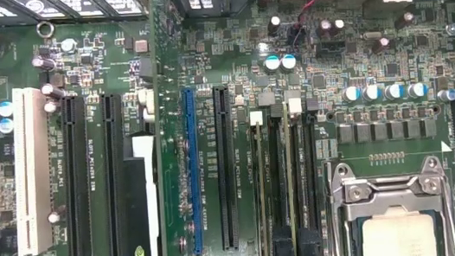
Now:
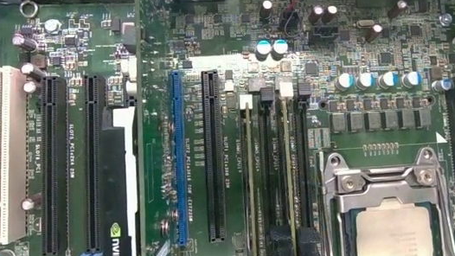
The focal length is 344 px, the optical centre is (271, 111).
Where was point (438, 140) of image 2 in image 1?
[443, 149]
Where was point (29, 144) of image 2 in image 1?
[52, 160]
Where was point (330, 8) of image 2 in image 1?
[337, 22]
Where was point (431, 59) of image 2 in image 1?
[437, 69]
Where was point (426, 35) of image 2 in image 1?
[432, 44]
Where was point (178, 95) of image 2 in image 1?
[191, 111]
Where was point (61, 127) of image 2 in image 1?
[81, 143]
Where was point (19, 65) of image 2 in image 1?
[39, 85]
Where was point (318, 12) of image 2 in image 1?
[325, 26]
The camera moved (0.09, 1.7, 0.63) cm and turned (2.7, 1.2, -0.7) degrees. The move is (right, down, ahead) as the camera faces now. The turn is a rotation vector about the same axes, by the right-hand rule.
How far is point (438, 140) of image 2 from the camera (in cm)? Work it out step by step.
In image 1: (443, 149)
Lens distortion: small
Corrected for the turn = (443, 149) rotated by (-2.7, -1.2, 0.7) degrees = (435, 167)
Shift in y = 167 - 140 = 27 px
Pixels from centre = 167 - 111 = 56 px
Depth = (focal length * move down - pixels from centre * move ahead) / shift = (344 * 1.7 - 56 * 0.63) / 27 = (584.8 - 35.28) / 27 = 549.52 / 27 = 20.4 cm
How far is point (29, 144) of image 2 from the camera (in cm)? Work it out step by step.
In image 1: (52, 160)
Lens distortion: small
Corrected for the turn = (52, 160) rotated by (-2.7, -1.2, 0.7) degrees = (39, 175)
Shift in y = 175 - 144 = 31 px
Pixels from centre = 175 - 111 = 64 px
Depth = (focal length * move down - pixels from centre * move ahead) / shift = (344 * 1.7 - 64 * 0.63) / 31 = (584.8 - 40.32) / 31 = 544.48 / 31 = 17.6 cm
